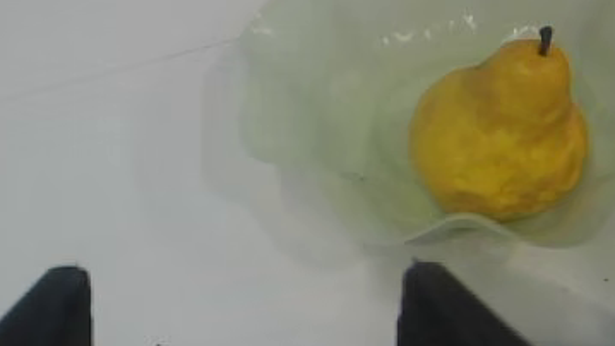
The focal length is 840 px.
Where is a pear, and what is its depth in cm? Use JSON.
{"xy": [501, 131], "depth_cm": 34.3}
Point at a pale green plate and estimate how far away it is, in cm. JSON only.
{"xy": [328, 62], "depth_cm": 45.1}
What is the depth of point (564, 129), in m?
0.349
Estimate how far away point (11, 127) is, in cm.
49.5
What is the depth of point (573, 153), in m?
0.354
